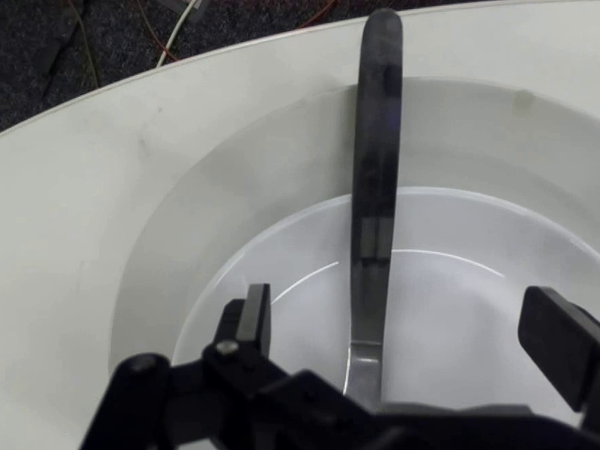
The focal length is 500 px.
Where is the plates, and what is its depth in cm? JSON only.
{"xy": [588, 170], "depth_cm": 16.8}
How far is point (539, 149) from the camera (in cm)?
17.0
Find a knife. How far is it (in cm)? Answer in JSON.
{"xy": [377, 170], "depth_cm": 16.8}
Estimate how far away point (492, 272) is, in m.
0.192
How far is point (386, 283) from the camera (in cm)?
18.1
